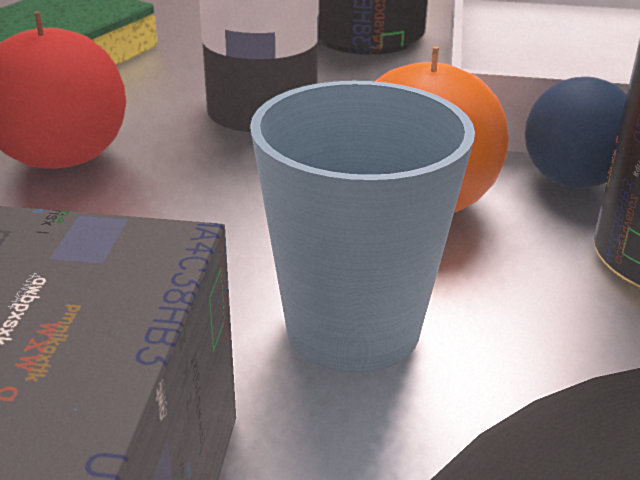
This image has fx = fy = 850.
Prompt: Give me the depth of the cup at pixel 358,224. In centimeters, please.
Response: 24.5 cm

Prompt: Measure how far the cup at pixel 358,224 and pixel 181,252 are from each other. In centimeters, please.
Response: 5.5 cm

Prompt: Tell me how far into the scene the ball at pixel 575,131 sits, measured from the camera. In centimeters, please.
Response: 36.3 cm

